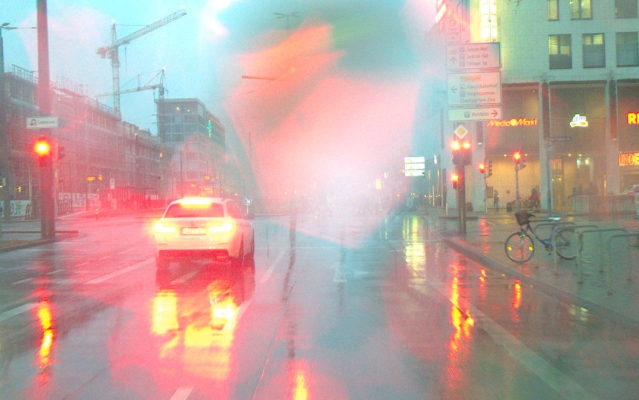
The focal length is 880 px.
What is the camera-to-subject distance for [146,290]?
18234 mm

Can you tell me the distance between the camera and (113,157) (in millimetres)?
33255

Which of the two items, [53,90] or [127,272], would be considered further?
[53,90]

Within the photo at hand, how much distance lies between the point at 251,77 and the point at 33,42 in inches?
311

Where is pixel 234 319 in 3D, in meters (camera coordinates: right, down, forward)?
(-1.75, 2.36, 18.37)

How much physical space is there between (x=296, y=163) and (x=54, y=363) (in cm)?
3176

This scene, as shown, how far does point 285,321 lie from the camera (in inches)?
724

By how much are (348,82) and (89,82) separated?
9.59 meters

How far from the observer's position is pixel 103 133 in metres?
33.2

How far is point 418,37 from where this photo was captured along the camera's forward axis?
3279 cm

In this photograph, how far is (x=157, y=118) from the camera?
110 ft

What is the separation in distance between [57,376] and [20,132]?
8.57 metres

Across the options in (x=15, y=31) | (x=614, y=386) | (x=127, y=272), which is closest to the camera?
(x=614, y=386)

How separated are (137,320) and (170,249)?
60.2 inches

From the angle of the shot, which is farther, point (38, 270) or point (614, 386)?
point (38, 270)

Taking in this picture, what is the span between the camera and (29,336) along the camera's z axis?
32593 millimetres

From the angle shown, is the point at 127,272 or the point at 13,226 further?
the point at 13,226

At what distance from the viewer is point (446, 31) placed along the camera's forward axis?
108ft

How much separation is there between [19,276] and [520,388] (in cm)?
1880

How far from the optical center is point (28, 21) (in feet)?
106

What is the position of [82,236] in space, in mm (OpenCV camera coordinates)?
(-8771, 1277, 33046)

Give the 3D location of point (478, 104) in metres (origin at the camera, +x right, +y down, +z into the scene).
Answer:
(5.95, -3.38, 32.66)

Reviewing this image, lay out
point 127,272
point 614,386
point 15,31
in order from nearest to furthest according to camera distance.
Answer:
point 614,386 → point 127,272 → point 15,31
